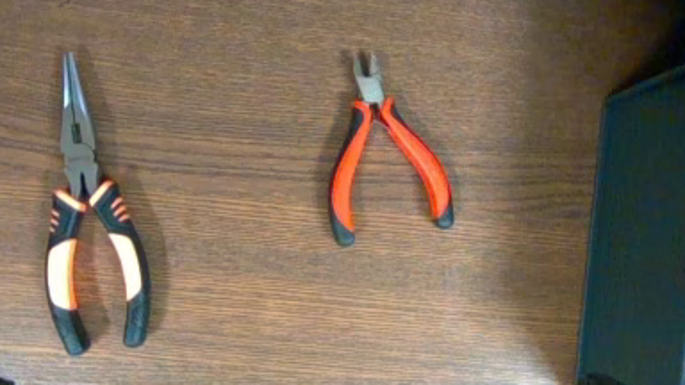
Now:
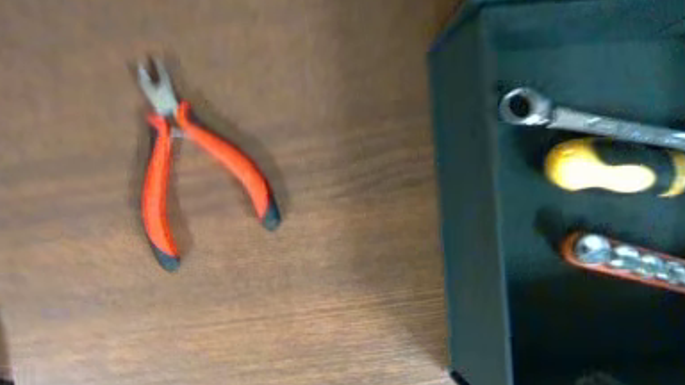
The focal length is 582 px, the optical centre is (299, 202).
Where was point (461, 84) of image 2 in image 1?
[659, 133]
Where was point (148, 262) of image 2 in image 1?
[321, 235]
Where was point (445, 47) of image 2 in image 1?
[637, 99]
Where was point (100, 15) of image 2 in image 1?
[325, 2]
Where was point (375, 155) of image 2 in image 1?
[543, 183]
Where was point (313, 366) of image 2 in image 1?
[450, 364]
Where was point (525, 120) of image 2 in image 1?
hidden
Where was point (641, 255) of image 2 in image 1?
out of view
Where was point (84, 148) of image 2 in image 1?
[284, 118]
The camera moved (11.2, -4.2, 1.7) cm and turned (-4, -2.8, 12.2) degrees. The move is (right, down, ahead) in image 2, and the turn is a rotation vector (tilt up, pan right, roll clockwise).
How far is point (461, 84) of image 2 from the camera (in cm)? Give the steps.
In image 1: (659, 133)
Lens distortion: small
With the camera's turn undone = (659, 133) rotated by (4, 2.8, -12.2) degrees = (677, 7)
Disparity in x = 677 - 461 = 216 px
Pixels from centre = 677 - 299 = 378 px
Depth = (focal length * move right - pixels from centre * move ahead) / disparity = (582 * 11.2 - 378 * 1.7) / 216 = (6518.4 - 642.6) / 216 = 5875.8 / 216 = 27.2 cm
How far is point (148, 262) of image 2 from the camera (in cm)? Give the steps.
In image 1: (321, 235)
Lens distortion: small
With the camera's turn undone = (321, 235) rotated by (4, 2.8, -12.2) degrees = (351, 186)
Disparity in x = 351 - 148 = 203 px
Pixels from centre = 351 - 299 = 52 px
Depth = (focal length * move right - pixels from centre * move ahead) / disparity = (582 * 11.2 - 52 * 1.7) / 203 = (6518.4 - 88.4) / 203 = 6430 / 203 = 31.7 cm
